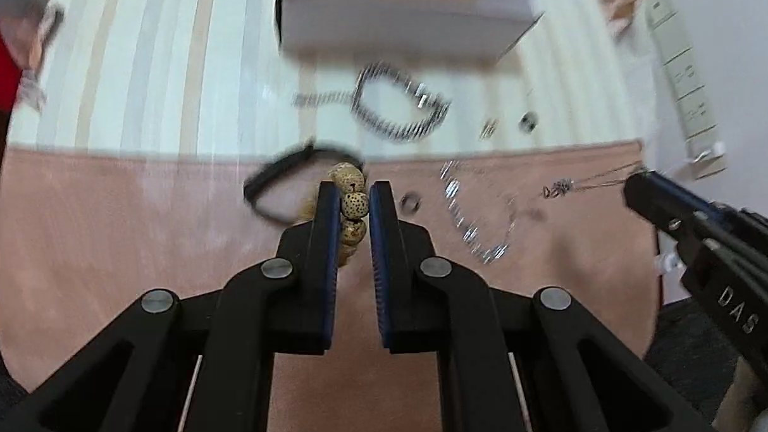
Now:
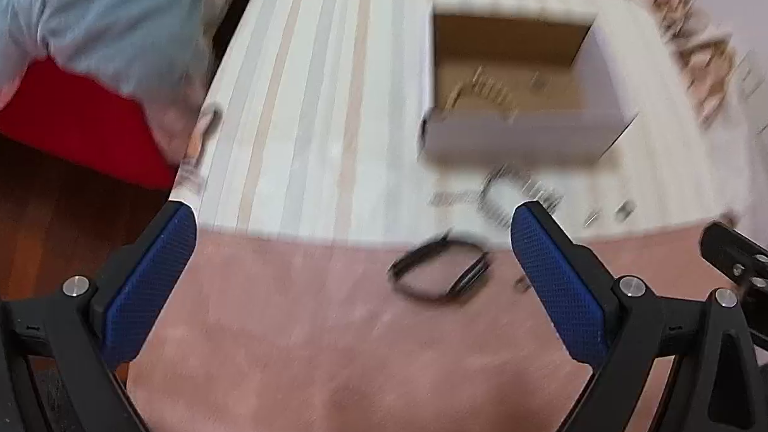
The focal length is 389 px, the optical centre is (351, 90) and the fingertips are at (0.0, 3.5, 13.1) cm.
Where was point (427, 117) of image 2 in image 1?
out of view
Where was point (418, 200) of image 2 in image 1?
[278, 102]
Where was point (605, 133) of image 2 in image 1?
[504, 29]
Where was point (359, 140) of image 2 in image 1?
[210, 33]
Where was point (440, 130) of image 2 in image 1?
[299, 11]
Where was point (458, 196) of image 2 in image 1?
[326, 96]
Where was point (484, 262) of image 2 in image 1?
[358, 177]
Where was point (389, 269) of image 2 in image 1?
[246, 187]
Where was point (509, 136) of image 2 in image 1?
[386, 23]
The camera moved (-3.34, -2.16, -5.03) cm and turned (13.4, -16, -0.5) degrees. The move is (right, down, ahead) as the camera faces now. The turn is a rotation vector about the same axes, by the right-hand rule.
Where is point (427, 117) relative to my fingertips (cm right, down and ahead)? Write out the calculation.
Same point in image 1: out of view, so can't triangulate
Depth ≈ 28.4 cm
Right of the camera = (x - centre x) · depth / focal length = (427 - 351) · 28.4 / 389 = 5.5 cm
Down from the camera = (y - centre y) · depth / focal length = (117 - 90) · 28.4 / 389 = 2.0 cm
Offset = (right, down, depth) - fingertips = (5.5, 2.0, 28.4) - (0.0, 3.5, 13.1) = (5.5, -1.5, 15.3) cm
Would the fingertips close on that exact spot? no
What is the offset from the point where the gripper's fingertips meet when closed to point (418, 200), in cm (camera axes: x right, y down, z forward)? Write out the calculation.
Same point in image 1: (278, 102)
Lens distortion: too large to triangulate
Depth ≈ 31.8 cm
Right of the camera ≈ 5.7 cm
Down from the camera ≈ 9.4 cm
Offset = (right, down, depth) - fingertips = (5.7, 9.4, 31.8) - (0.0, 3.5, 13.1) = (5.7, 5.9, 18.7) cm
Would the fingertips close on that exact spot? no
